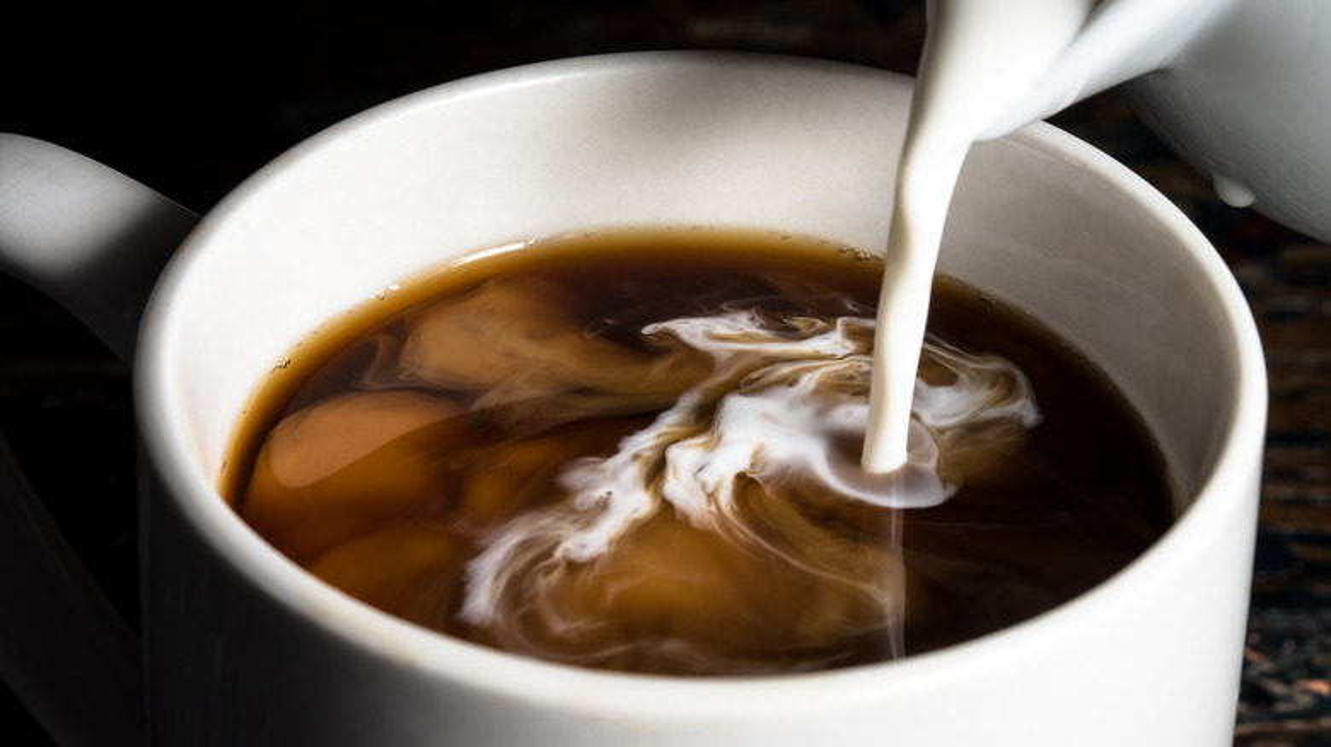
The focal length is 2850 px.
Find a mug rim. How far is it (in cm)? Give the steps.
Pixel: (620, 683)
Opposite edges: (159, 478), (1260, 452)
Apparent size = √((1260 - 159)² + (478 - 452)²) = 1101 px
True size ≈ 8.3 cm
Distance = focal length × true size / apparent size = 2850 × 8.3 / 1101 = 21.5 cm
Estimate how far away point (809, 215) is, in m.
0.30
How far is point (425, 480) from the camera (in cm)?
27.0
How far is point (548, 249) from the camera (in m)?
0.30
